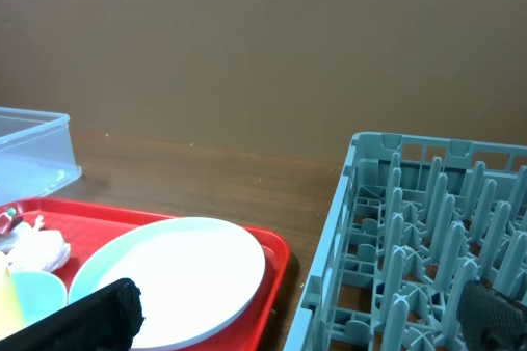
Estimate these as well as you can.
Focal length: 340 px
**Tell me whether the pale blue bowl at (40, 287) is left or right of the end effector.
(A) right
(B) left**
(B)

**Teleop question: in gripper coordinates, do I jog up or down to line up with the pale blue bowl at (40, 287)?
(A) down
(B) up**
(A)

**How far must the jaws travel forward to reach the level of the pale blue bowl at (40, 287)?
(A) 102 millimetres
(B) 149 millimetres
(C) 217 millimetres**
(B)

